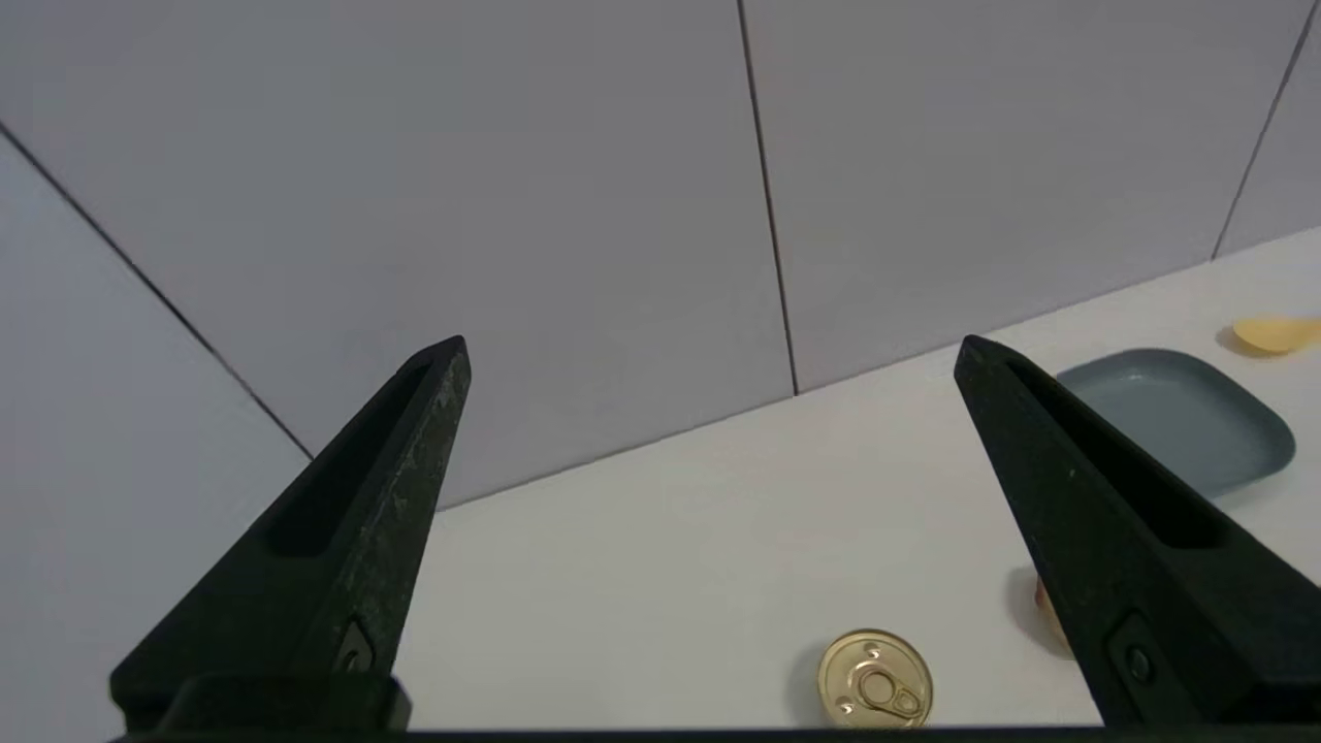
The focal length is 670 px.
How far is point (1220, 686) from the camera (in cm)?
6.4
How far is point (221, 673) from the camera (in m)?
0.06
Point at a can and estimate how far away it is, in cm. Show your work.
Location: (875, 679)
Edges: (816, 678), (931, 678)
Span in the image = 931 − 816 = 115 px
Actual span ≈ 6.5 cm
Depth = focal length × actual span ÷ span in the image = 670 × 6.5 ÷ 115 = 37.9 cm
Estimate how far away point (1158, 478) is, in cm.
8.3
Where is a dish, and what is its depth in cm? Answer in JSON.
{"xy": [1178, 413], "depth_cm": 50.0}
